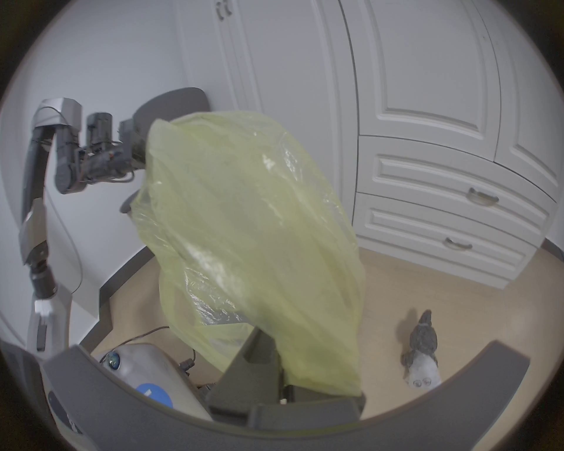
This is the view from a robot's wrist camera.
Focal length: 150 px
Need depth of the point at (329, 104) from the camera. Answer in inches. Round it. It's about 14 in away.
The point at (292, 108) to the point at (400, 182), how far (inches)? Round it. 16 in or so.
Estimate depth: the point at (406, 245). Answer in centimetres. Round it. Estimated at 46 cm.
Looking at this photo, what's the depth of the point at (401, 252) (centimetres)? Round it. Somewhere near 50 cm.
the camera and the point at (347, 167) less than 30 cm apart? no
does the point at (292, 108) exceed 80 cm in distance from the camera no
